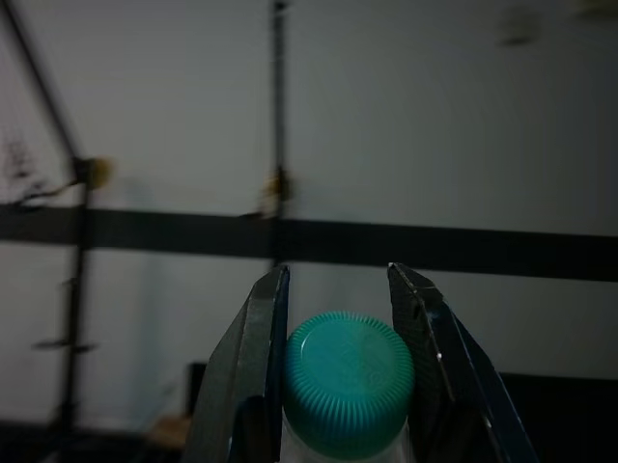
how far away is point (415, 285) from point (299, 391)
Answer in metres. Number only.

0.037

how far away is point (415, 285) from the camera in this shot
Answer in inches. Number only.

3.6

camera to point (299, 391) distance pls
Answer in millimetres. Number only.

73

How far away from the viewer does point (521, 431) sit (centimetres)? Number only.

6.0

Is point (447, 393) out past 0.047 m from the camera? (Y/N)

Y

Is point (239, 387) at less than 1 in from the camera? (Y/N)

N

